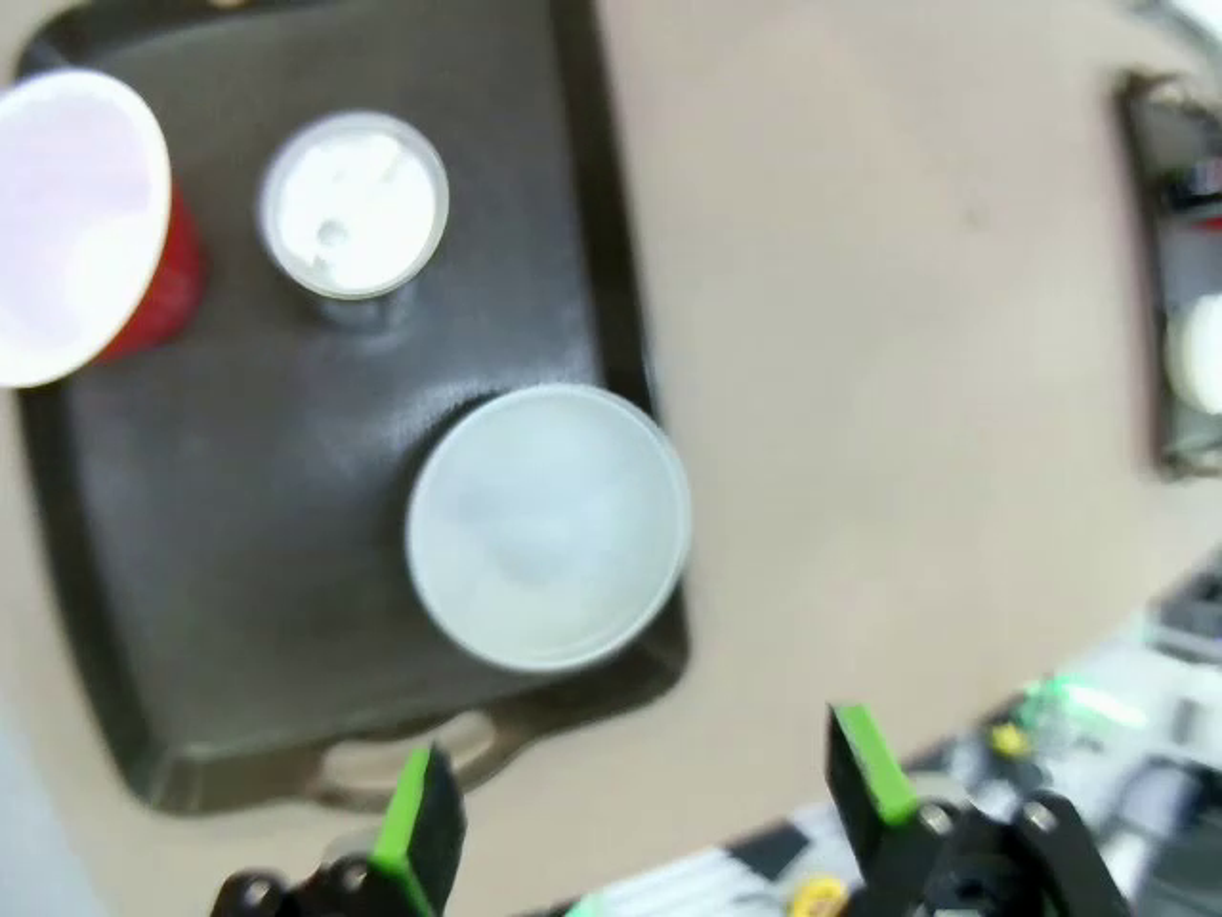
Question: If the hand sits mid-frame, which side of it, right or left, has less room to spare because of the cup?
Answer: left

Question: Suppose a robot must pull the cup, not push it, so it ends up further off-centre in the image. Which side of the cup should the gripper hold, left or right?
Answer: left

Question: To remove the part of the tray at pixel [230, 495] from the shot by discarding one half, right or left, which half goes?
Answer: left

